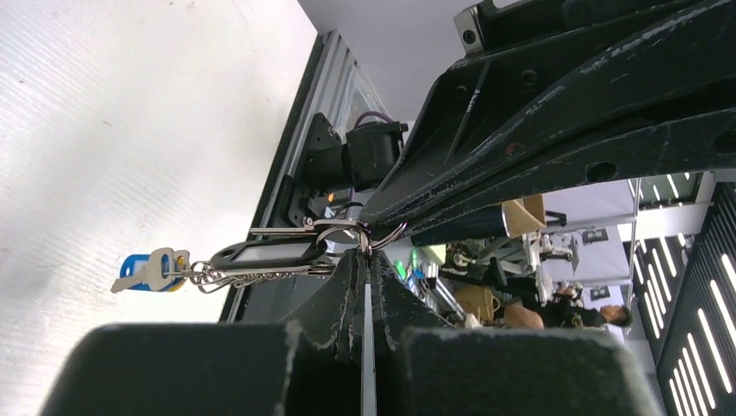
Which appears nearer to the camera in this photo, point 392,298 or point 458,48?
point 392,298

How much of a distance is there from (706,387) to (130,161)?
14.816 ft

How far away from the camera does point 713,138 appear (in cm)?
11.5

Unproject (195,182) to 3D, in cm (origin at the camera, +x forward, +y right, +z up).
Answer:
(36.3, -17.2, 2.8)

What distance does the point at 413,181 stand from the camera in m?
0.14

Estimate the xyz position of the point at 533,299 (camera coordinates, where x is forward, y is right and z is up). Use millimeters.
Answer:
(3335, 1422, -785)

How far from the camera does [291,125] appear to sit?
52.0cm

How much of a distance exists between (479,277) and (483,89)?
139.57 inches

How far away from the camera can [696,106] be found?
0.380ft

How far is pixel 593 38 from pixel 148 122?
13.37 inches

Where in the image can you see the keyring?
(390,235)

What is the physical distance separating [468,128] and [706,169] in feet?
0.26

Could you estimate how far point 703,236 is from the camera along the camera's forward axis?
3232mm

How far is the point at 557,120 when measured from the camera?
0.12 metres

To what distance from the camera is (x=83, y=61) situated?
0.947 feet

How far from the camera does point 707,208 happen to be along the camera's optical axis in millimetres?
3309

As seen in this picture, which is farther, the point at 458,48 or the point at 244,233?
the point at 458,48
